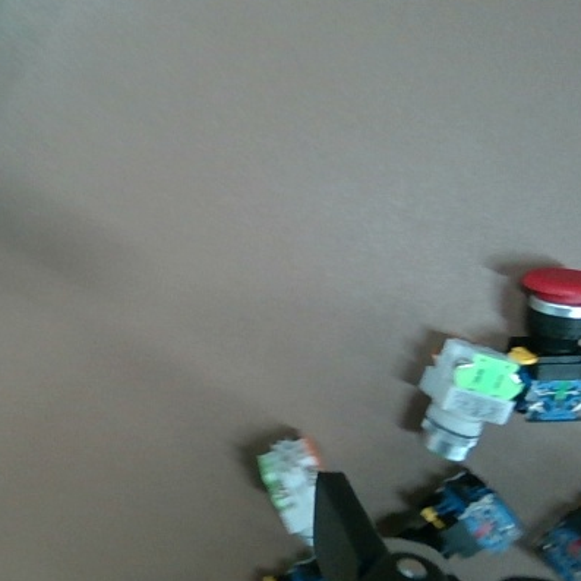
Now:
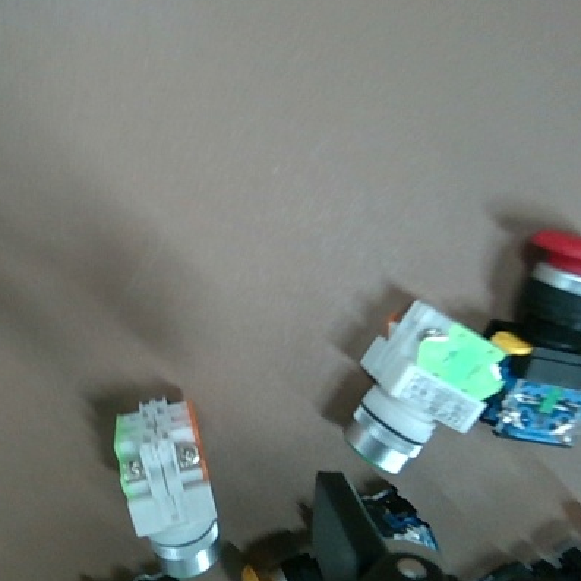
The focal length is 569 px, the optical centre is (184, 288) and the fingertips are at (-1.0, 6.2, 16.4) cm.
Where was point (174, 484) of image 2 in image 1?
[308, 495]
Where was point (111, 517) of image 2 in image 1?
[268, 524]
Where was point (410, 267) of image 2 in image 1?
[439, 314]
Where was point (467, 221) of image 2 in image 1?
[474, 275]
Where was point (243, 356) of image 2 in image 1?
[336, 398]
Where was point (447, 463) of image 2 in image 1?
[503, 445]
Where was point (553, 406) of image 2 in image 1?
[566, 392]
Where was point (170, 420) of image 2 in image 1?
[296, 453]
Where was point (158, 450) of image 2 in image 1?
[293, 475]
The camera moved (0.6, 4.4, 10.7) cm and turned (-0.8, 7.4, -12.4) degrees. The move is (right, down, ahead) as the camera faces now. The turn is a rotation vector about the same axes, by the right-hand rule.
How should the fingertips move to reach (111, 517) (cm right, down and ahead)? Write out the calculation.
Match in image 1: (268, 524)
Lens distortion: small
Without the rotation = (268, 524) rotated by (0.8, -7.4, 12.4) degrees = (143, 518)
Parallax in x = 143 - 111 = 32 px
Pixels from centre = 143 - 184 = -41 px
Depth = (focal length * move right - pixels from centre * move ahead) / parallax = (569 * 0.6 - (-41) * 10.7) / 32 = (341.4 - (-438.7)) / 32 = 780.1 / 32 = 24.4 cm
Right of the camera = (x - centre x) * depth / focal length = (111 - 184) * 24.4 / 569 = -3.1 cm
Down from the camera = (y - centre y) * depth / focal length = (517 - 288) * 24.4 / 569 = 9.8 cm
Offset = (right, down, depth) - fingertips = (-3.1, 9.8, 24.4) - (-1.0, 6.2, 16.4) = (-2.1, 3.6, 8.0) cm
Between the fingers? no
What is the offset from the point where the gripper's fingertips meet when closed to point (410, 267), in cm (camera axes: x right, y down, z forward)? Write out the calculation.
Match in image 1: (439, 314)
Lens distortion: small
Without the rotation = (439, 314) rotated by (0.8, -7.4, 12.4) degrees = (345, 349)
Parallax in y = 349 - 267 = 82 px
Pixels from centre = 349 - 288 = 61 px
Depth = (focal length * move down - pixels from centre * move ahead) / parallax = (569 * 4.4 - 61 * 10.7) / 82 = (2503.6 - 652.7) / 82 = 1850.9 / 82 = 22.6 cm
Right of the camera = (x - centre x) * depth / focal length = (410 - 184) * 22.6 / 569 = 9.0 cm
Down from the camera = (y - centre y) * depth / focal length = (267 - 288) * 22.6 / 569 = -0.8 cm
Offset = (right, down, depth) - fingertips = (9.0, -0.8, 22.6) - (-1.0, 6.2, 16.4) = (10.0, -7.0, 6.2) cm
Between the fingers? no
